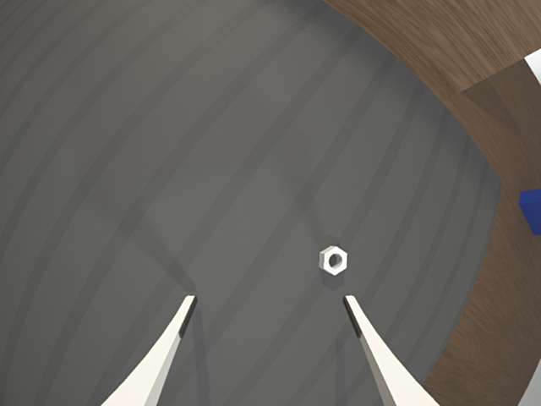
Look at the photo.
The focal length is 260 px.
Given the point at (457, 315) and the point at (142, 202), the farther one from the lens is the point at (457, 315).
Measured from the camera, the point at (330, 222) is 171 millimetres away.
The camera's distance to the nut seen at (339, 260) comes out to 166 millimetres.
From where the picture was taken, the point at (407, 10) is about 366 millimetres away.
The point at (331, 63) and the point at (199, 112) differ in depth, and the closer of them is the point at (199, 112).
